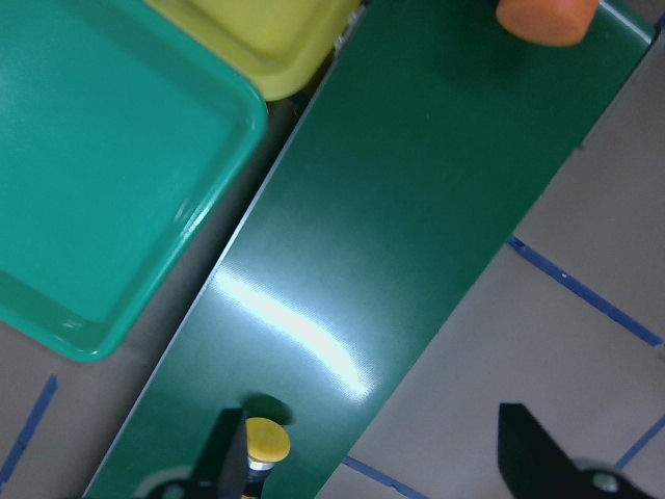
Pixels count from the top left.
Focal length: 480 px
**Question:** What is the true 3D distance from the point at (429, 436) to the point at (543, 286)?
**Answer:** About 16.9 cm.

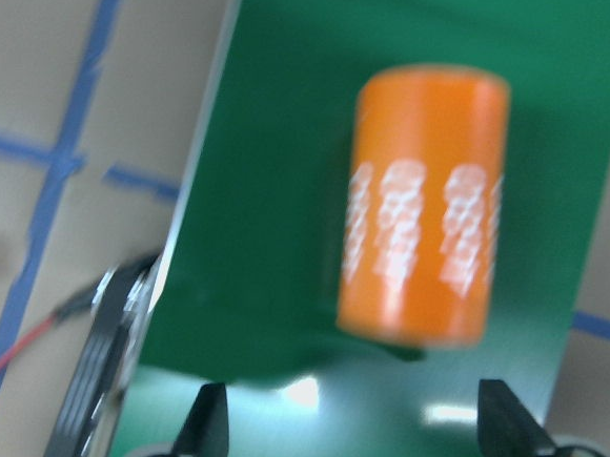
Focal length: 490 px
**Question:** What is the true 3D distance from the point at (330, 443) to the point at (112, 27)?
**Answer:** About 21.4 cm.

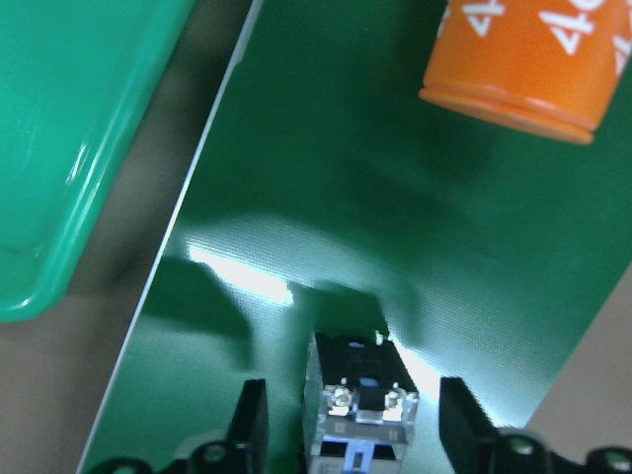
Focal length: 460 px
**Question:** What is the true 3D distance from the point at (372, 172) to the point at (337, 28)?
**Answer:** About 4.3 cm.

